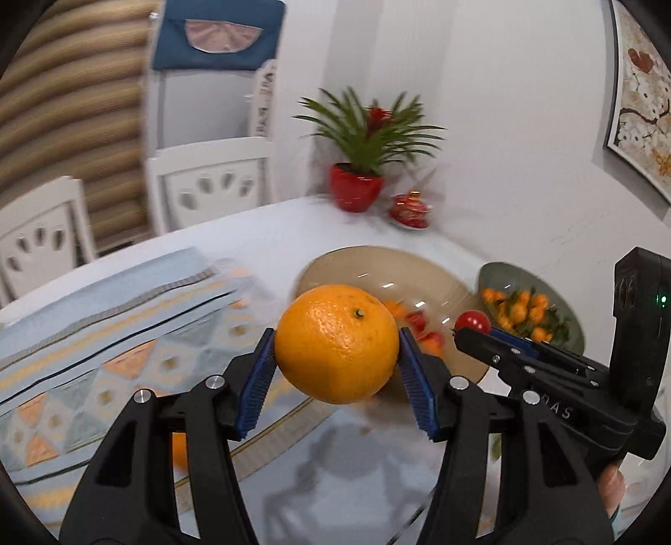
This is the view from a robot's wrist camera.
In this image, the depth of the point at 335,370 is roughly 9.3cm.
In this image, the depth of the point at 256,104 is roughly 70.2cm.
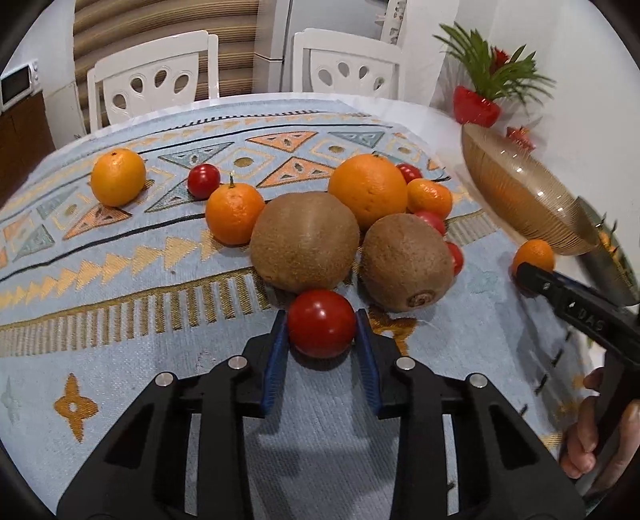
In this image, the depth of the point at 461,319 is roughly 14.2cm.
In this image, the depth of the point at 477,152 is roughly 21.8cm.
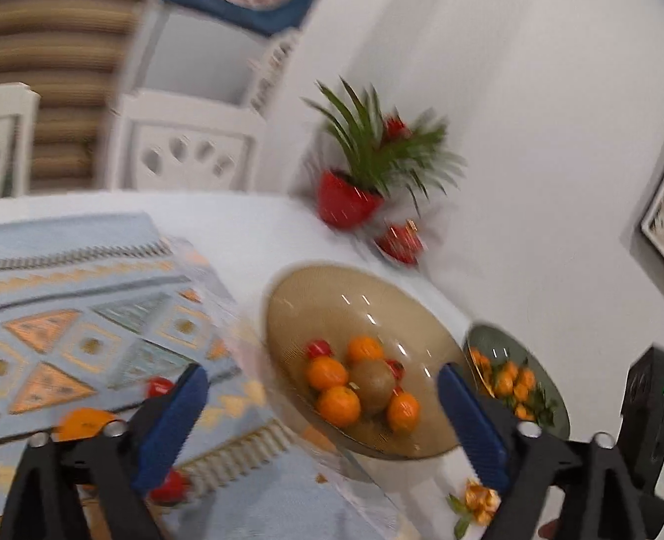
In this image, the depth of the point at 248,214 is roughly 56.5cm.
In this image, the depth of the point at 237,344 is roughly 29.1cm.
